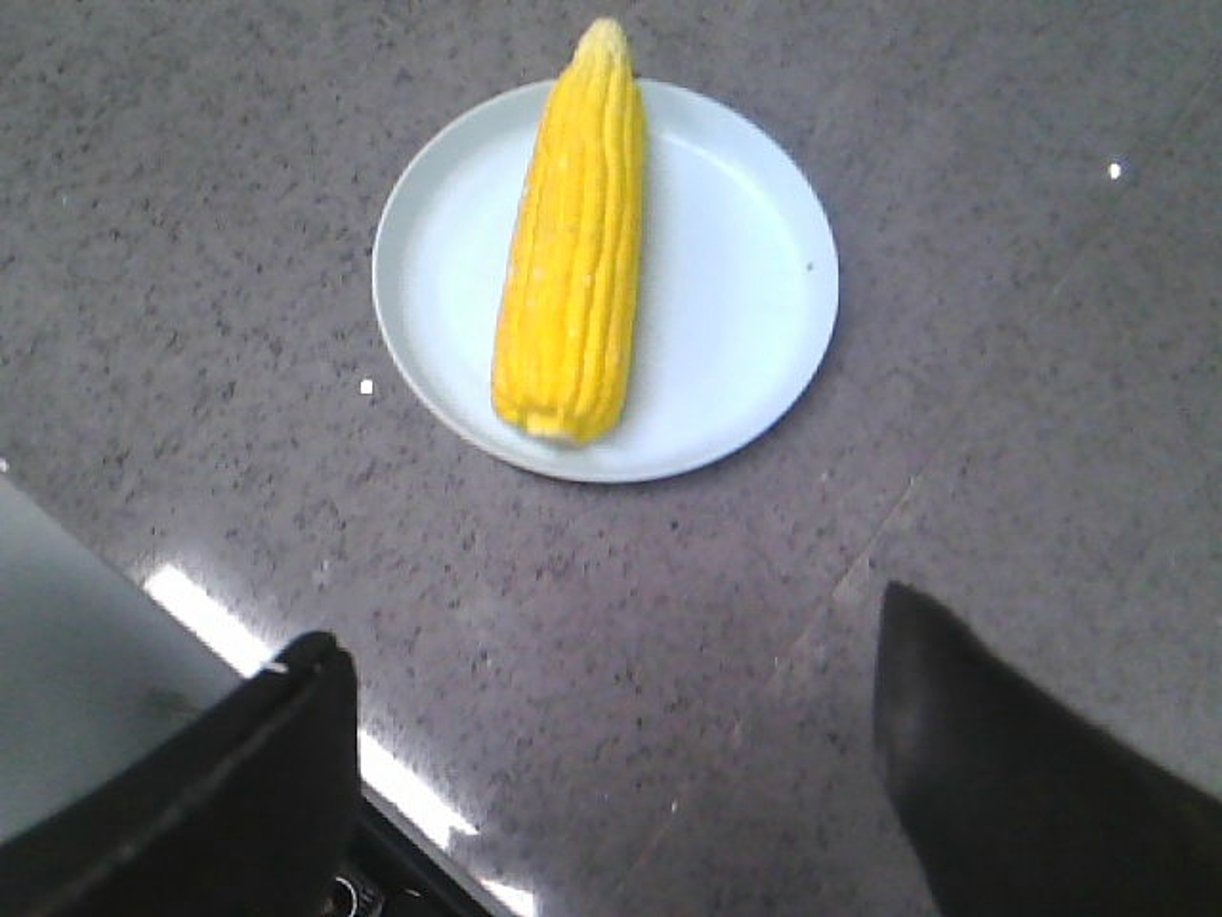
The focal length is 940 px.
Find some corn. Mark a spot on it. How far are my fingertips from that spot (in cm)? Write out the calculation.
Where the fingertips would meet: pixel (629, 694), depth ≈ 11.7 cm
Corn: pixel (562, 354), depth ≈ 32.7 cm
Forward = object depth - fingertip depth = 32.7 - 11.7 = 21.0 cm
Right of the fingertips ≈ -1.8 cm
Down from the fingertips ≈ -6.1 cm
Total distance = √(forward² + right² + down²) = √(21.0² + (-1.8)² + (-6.1)²) = 21.9 cm
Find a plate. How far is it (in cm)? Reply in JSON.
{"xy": [739, 281], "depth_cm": 38.9}
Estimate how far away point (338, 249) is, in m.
0.390
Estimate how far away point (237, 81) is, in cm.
41.5
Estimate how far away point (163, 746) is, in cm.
8.8
